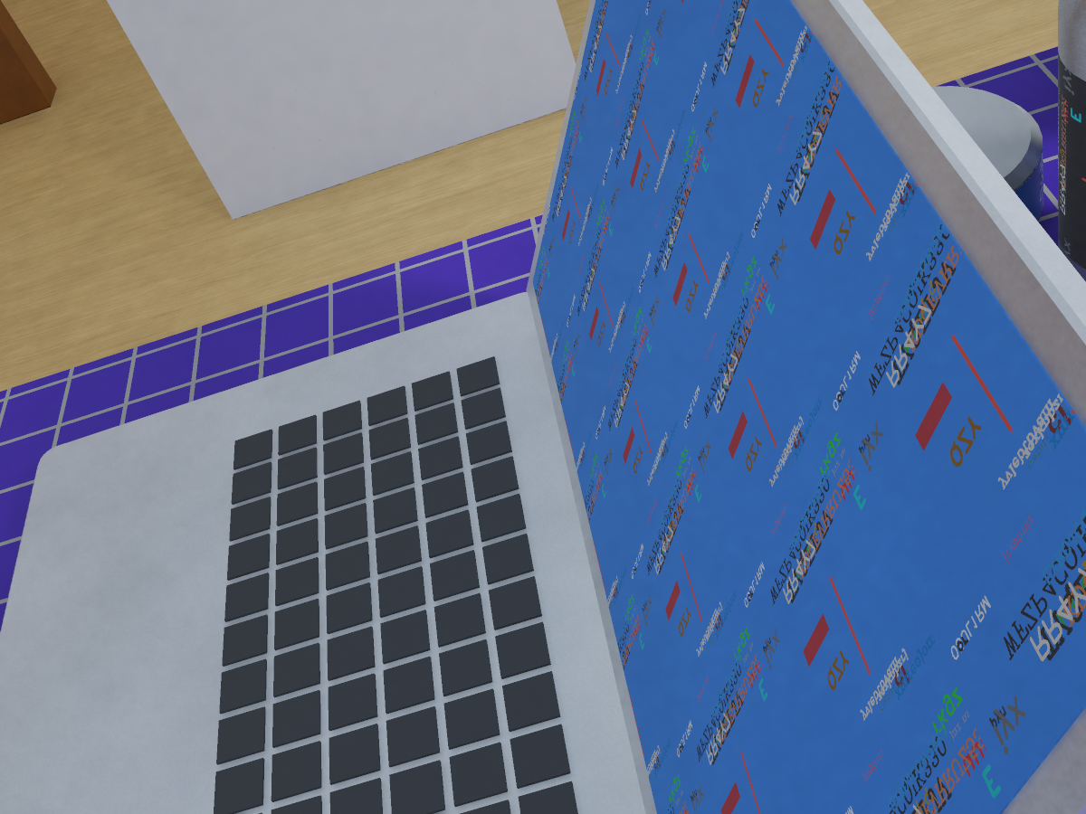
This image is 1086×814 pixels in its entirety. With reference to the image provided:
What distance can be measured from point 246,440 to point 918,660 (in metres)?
0.345

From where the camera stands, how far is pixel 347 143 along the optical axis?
2.172 meters

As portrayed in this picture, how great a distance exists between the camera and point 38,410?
0.578 metres

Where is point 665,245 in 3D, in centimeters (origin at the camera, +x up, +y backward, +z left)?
(4.5, -34.1, -3.4)

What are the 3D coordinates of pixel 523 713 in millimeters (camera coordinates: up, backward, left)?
(-92, -370, 6)

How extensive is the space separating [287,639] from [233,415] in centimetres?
12.8

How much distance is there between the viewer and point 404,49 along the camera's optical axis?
2.068 m

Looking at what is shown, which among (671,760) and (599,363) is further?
(599,363)

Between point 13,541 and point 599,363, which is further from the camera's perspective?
point 13,541

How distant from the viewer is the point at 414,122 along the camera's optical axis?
7.092 feet

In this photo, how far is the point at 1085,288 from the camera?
0.585 ft

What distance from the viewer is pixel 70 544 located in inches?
19.10

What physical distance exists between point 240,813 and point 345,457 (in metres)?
0.144

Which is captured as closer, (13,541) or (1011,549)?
(1011,549)

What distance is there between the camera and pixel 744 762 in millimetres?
273

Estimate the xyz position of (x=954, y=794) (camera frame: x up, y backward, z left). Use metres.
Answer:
(-0.061, -0.193, -0.064)

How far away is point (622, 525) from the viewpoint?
1.210 feet

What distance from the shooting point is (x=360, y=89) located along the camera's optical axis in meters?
2.107

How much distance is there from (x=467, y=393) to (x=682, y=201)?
0.562 ft

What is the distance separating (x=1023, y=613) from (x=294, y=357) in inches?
16.33

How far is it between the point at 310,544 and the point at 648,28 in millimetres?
214

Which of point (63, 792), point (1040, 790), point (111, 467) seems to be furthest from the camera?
point (111, 467)

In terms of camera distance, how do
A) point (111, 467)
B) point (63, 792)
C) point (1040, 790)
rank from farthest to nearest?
point (111, 467) > point (63, 792) > point (1040, 790)
